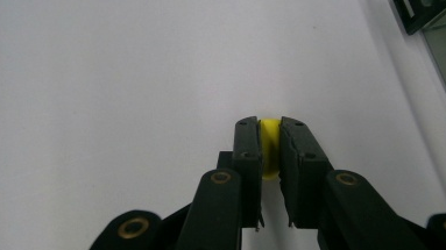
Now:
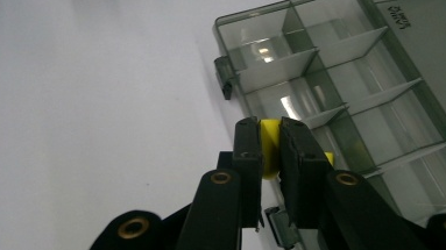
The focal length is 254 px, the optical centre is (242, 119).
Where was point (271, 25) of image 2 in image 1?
out of view
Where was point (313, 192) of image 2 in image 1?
on the gripper
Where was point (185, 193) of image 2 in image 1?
hidden
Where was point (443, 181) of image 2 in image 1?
out of view
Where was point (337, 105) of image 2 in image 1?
out of view
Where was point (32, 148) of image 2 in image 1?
[81, 84]
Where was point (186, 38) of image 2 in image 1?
out of view
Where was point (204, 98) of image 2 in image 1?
[360, 30]
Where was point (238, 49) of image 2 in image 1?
out of view
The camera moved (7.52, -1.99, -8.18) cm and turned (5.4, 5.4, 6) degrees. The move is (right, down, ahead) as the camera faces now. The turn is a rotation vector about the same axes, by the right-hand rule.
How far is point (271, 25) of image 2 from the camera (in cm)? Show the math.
Same point in image 1: out of view, so can't triangulate
Estimated depth ≈ 21.7 cm
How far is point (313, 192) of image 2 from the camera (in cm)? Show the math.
Same point in image 1: it moves with the camera, so can't triangulate
Estimated depth ≈ 6.7 cm
